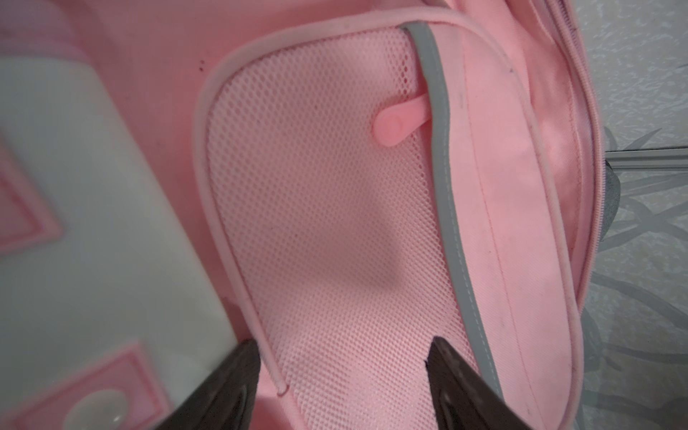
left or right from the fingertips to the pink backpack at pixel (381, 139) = Right.
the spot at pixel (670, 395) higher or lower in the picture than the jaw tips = Lower.
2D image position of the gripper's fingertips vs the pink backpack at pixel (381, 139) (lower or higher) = Lower.
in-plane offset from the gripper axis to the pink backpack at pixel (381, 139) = Right by 1.6 cm / up by 6.8 cm.
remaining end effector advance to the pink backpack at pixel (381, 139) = 4.1 cm.
